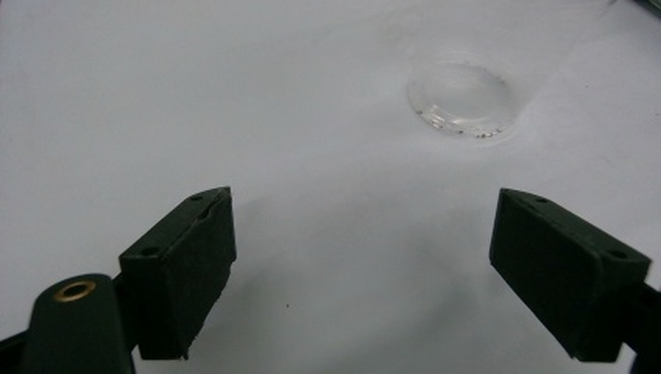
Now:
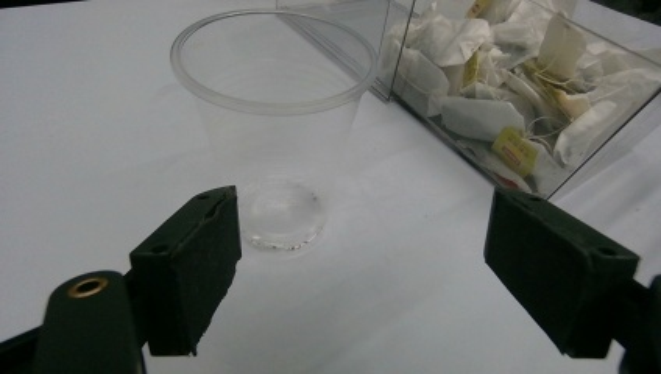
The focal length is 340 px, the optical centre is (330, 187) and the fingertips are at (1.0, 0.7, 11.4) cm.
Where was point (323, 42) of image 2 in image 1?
out of view
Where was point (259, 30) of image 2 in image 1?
out of view
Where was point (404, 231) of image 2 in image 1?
[626, 130]
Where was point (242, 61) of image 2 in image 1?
out of view
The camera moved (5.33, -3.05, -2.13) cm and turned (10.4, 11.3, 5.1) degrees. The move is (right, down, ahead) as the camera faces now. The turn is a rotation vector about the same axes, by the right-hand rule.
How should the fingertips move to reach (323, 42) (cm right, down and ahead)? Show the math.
Same point in image 1: out of view, so can't triangulate
Depth ≈ 14.3 cm
Right of the camera = (x - centre x) · depth / focal length = (323 - 330) · 14.3 / 340 = -0.3 cm
Down from the camera = (y - centre y) · depth / focal length = (42 - 187) · 14.3 / 340 = -6.1 cm
From the fingertips = (right, down, depth) - fingertips = (-0.3, -6.1, 14.3) - (1.0, 0.7, 11.4) = (-1.3, -6.8, 2.9) cm
Between the fingers? no
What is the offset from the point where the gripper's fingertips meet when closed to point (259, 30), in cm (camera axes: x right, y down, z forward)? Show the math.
Same point in image 1: out of view, so can't triangulate
Depth ≈ 14.0 cm
Right of the camera = (x - centre x) · depth / focal length = (259 - 330) · 14.0 / 340 = -2.9 cm
Down from the camera = (y - centre y) · depth / focal length = (30 - 187) · 14.0 / 340 = -6.5 cm
From the fingertips = (right, down, depth) - fingertips = (-2.9, -6.5, 14.0) - (1.0, 0.7, 11.4) = (-3.9, -7.2, 2.6) cm
Between the fingers? no
